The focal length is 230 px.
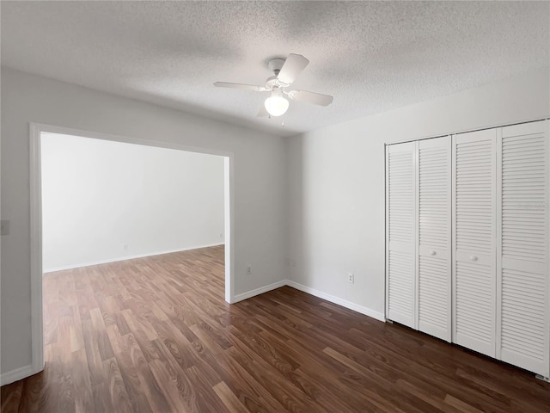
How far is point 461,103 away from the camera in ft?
7.24

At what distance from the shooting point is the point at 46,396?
1711mm

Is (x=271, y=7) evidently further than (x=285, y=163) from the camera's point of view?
No

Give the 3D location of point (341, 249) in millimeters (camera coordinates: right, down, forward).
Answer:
(922, 601, 3221)

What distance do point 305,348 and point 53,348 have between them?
95.7 inches

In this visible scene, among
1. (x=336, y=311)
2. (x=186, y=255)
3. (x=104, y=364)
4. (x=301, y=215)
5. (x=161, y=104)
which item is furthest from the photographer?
(x=186, y=255)

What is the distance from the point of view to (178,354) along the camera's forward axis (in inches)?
85.4

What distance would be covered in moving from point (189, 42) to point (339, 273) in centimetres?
302

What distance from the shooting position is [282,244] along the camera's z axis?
3.92 m

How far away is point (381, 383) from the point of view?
1.85 m

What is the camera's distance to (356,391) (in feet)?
5.80

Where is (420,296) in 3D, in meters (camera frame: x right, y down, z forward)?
(1.56, 0.96, 2.49)

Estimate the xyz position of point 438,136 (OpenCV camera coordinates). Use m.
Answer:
(1.66, -0.71, 2.36)

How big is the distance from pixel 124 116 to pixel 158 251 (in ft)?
14.5

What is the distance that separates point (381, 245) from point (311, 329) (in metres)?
1.27

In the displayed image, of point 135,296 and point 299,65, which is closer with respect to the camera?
point 299,65

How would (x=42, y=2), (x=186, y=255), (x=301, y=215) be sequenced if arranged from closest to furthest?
(x=42, y=2) < (x=301, y=215) < (x=186, y=255)

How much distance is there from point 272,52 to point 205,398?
2.52 metres

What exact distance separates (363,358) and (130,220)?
218 inches

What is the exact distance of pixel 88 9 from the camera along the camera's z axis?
124 cm

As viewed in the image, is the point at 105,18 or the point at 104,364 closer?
the point at 105,18

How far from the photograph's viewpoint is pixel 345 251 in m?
3.18

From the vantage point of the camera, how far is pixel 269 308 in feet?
10.2
